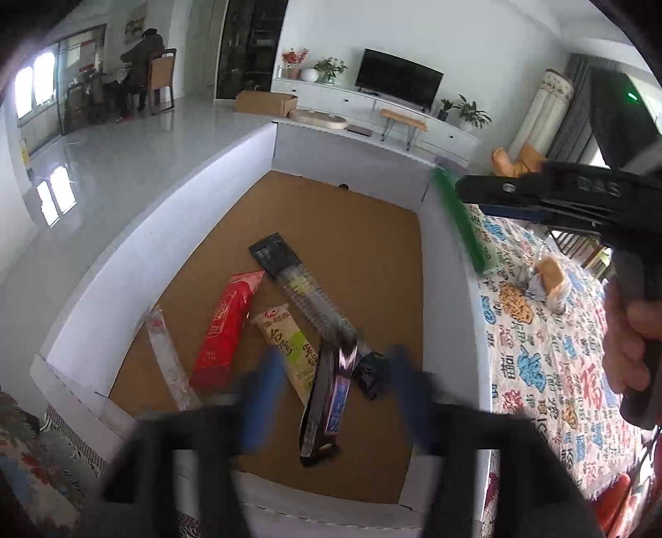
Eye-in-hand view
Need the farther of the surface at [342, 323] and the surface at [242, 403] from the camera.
The surface at [342, 323] is deeper.

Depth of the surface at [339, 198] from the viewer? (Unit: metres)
0.416m, roughly.

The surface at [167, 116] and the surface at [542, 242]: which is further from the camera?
The surface at [167, 116] is more distant.

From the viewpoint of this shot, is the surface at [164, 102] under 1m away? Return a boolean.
False

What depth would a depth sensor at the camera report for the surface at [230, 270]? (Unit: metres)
Estimated at 0.278m.

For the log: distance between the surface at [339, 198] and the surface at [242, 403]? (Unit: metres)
About 0.390m.

